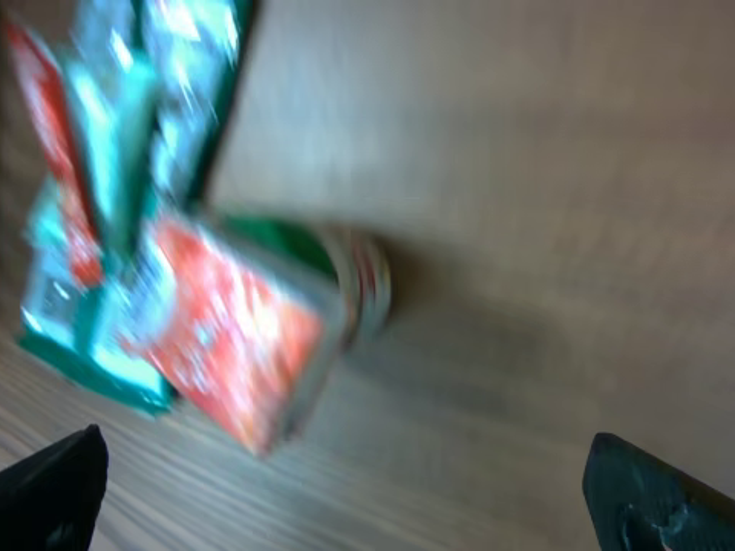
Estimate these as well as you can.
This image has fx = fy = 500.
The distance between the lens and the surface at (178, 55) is 11 inches.
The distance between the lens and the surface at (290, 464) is 11 inches.
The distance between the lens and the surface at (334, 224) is 10 inches.
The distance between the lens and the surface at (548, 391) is 9 inches.
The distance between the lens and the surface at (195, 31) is 11 inches.
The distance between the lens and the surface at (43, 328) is 13 inches.
